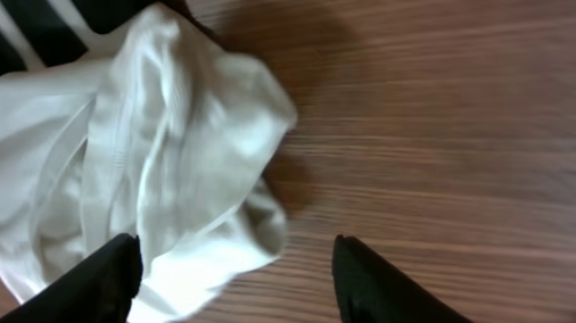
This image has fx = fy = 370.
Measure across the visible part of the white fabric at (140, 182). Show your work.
Physical size ≈ 15.1 cm
Endpoints: (13, 73), (244, 271)
Size in pixels = √((244 - 13)² + (271 - 73)²) = 304 px
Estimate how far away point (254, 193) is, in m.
0.182
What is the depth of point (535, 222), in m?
0.146
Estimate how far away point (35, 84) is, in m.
0.181
